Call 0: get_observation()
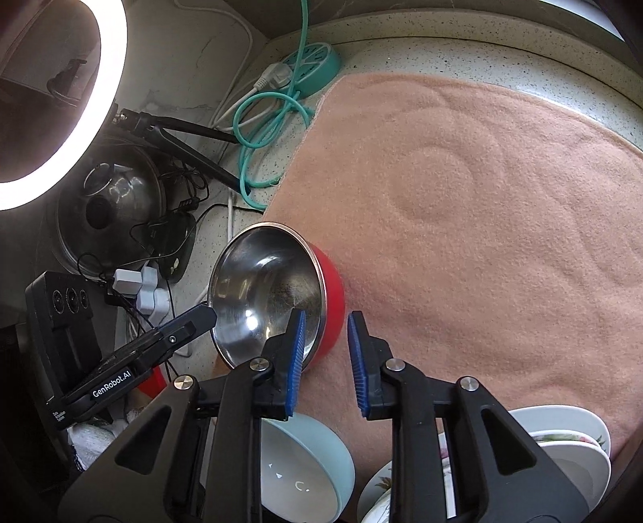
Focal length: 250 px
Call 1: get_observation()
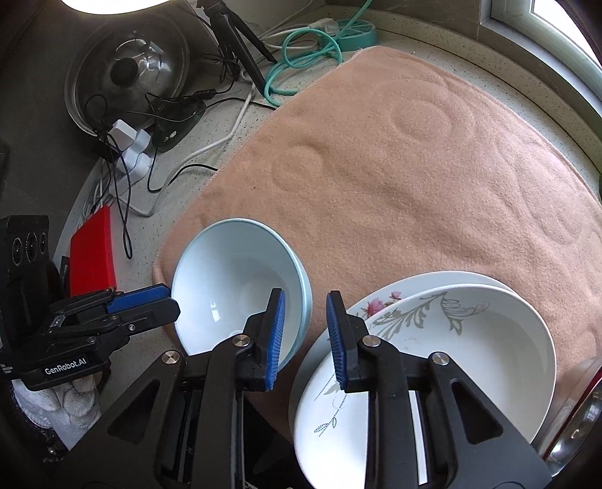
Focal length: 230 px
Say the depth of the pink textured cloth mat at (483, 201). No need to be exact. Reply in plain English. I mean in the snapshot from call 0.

Estimated at 143 mm.

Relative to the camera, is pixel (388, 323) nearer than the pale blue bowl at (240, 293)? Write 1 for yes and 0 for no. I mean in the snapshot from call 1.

1

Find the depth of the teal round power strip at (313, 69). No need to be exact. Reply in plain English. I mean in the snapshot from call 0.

The camera is 276 mm from the teal round power strip at (313, 69).

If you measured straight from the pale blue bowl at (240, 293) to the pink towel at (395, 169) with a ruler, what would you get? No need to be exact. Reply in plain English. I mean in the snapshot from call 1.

It comes to 169 mm.

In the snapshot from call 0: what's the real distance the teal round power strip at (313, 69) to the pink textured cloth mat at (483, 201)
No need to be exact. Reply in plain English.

approx 287 mm

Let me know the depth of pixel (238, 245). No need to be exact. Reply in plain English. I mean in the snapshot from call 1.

Depth: 161 mm.

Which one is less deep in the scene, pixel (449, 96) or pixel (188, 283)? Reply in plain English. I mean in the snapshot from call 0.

Pixel (449, 96), it seems.

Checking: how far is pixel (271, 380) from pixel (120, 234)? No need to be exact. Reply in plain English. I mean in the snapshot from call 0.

It's about 501 mm.

